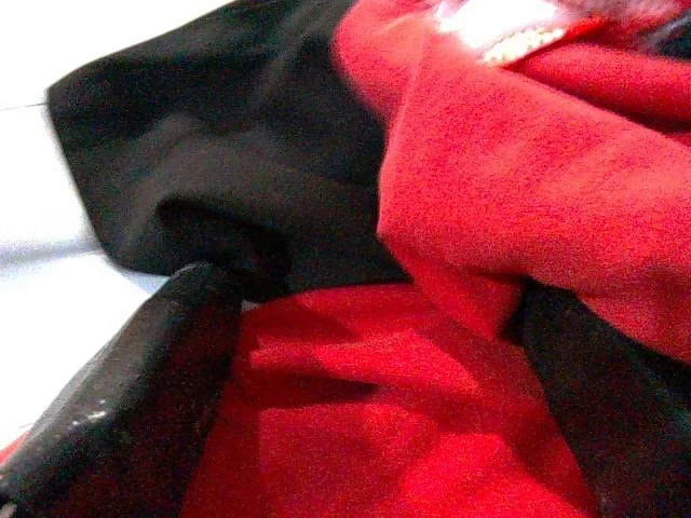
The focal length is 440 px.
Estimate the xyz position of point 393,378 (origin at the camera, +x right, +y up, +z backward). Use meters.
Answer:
(0.010, -0.025, -0.089)

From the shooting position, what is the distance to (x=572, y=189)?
6.2 cm

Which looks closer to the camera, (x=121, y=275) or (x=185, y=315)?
(x=185, y=315)

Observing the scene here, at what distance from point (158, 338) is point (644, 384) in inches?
2.78

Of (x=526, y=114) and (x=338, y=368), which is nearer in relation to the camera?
(x=526, y=114)

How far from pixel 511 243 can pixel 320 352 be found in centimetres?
4.5

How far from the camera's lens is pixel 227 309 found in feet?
0.275

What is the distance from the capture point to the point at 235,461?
0.080 meters

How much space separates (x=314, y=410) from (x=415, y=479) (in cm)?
2.3

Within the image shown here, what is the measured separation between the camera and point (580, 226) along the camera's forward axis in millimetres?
62

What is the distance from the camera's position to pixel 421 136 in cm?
7.1

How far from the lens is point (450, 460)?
0.277 feet

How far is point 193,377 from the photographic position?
72 mm

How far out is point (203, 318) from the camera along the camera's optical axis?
0.248 ft

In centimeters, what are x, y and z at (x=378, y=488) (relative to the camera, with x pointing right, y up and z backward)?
(0.6, -4.3, -8.0)

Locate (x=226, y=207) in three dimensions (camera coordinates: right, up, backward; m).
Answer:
(-0.026, 0.010, -0.097)

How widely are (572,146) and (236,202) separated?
0.066m

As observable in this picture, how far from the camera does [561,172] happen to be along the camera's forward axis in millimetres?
63

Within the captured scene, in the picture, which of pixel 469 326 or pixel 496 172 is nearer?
pixel 496 172

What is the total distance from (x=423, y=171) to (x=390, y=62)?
0.024 meters

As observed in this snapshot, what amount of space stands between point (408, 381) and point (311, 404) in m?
0.021
